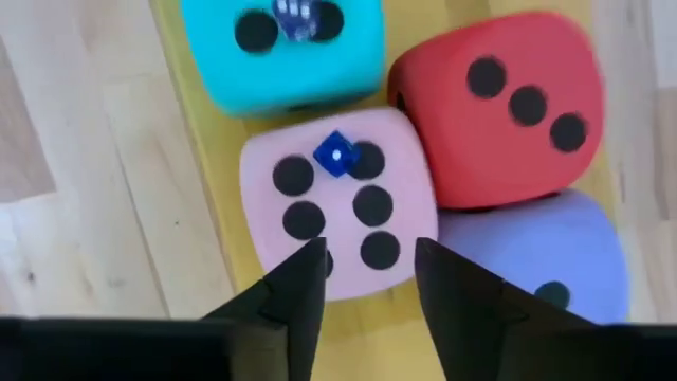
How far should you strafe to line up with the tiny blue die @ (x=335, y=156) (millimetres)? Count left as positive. 13
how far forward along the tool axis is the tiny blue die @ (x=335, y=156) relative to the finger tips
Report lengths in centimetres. 3.2
